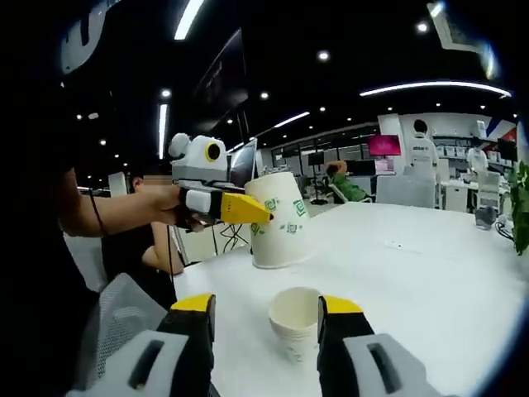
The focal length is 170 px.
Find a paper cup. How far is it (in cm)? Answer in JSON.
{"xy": [282, 241], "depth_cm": 16.1}
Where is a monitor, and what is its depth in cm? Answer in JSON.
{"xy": [381, 145], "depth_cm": 224.2}
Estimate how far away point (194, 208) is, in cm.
17.9
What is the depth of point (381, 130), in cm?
356.8
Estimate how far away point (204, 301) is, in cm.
9.1
